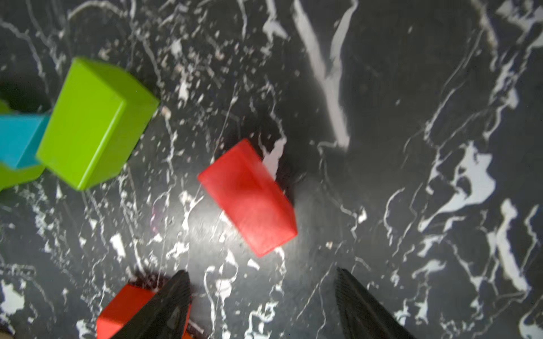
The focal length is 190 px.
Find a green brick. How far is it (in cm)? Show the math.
Location: (104, 110)
Opposite edges: (61, 178), (123, 69)
Size in pixels = sqrt((123 - 61)^2 + (178 - 69)^2) = 125 px
True size ≈ 6.7 cm
Distance = focal length * true size / size in pixels = 190 * 6.7 / 125 = 10.2 cm
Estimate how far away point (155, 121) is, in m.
0.125
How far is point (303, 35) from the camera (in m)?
0.105
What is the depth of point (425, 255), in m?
0.136
